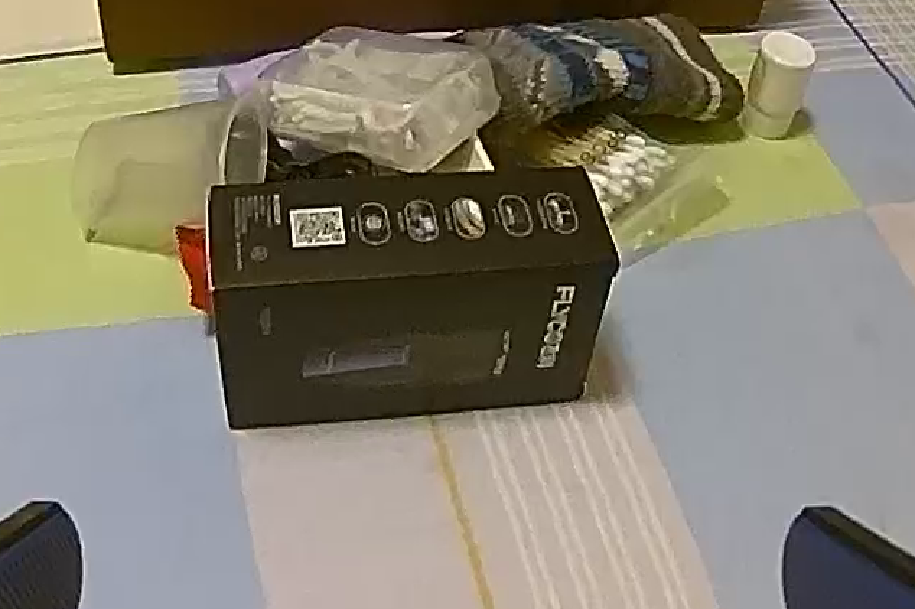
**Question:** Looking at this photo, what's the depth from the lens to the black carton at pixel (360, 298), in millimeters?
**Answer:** I'd say 328 millimeters.

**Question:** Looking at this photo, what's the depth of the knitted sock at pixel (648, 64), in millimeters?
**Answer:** I'd say 460 millimeters.

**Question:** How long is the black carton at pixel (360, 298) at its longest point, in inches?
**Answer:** around 4.9 inches

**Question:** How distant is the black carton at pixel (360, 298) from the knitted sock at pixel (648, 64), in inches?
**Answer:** Somewhere around 7.9 inches.

